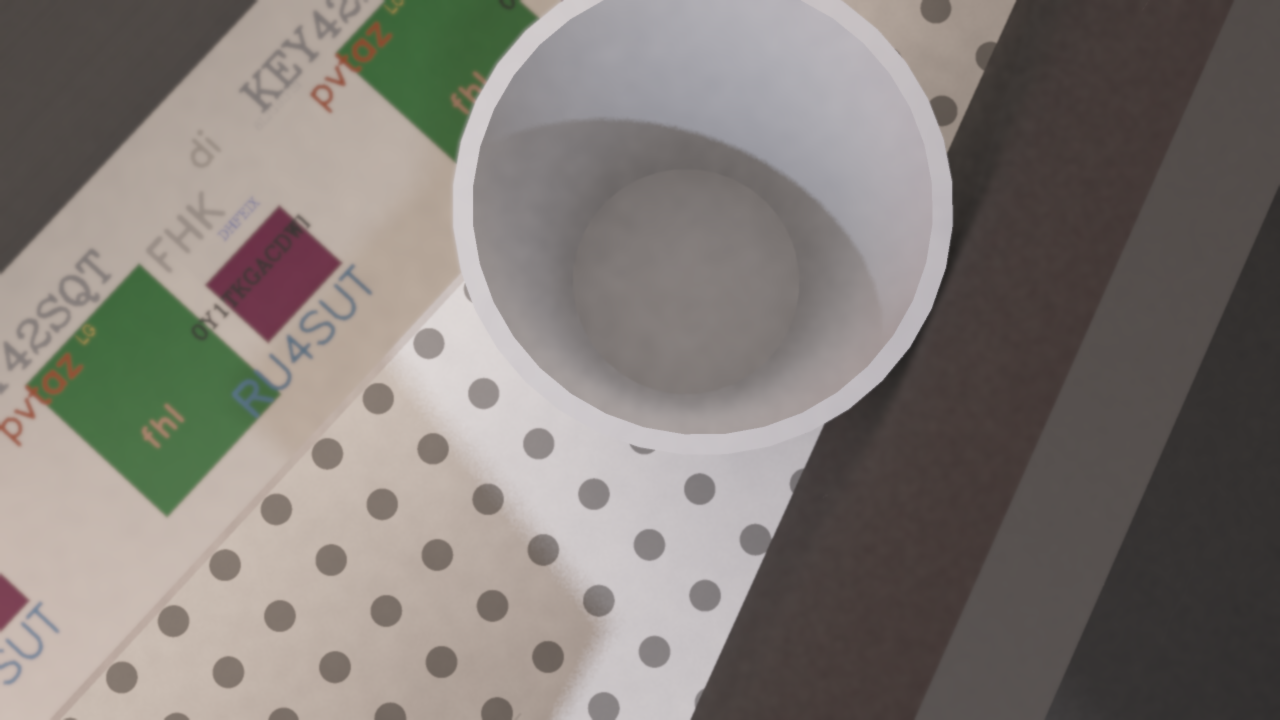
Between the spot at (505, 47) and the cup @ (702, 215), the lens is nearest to the cup @ (702, 215).
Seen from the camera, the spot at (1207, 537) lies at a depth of 14.4 inches.
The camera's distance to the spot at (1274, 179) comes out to 6.0 inches.
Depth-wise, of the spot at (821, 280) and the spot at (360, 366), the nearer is the spot at (821, 280).
